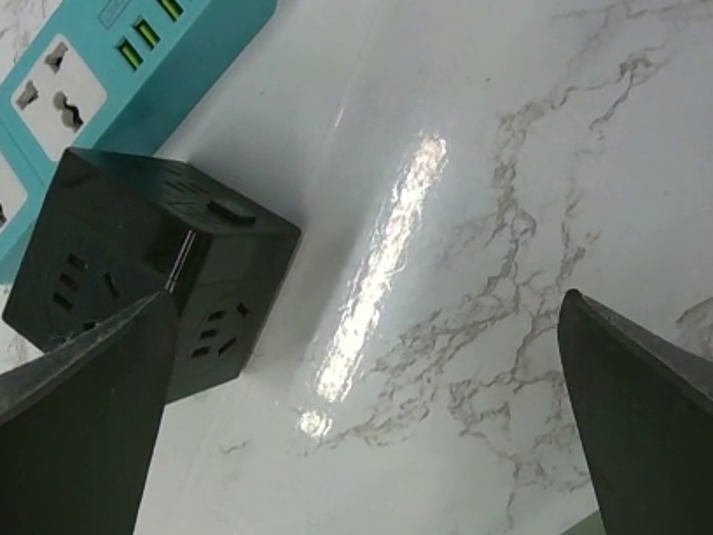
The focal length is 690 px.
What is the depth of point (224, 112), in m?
0.249
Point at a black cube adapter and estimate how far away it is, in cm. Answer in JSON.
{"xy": [151, 270], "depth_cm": 18.7}
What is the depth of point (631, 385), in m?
0.108
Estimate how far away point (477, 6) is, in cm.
21.4
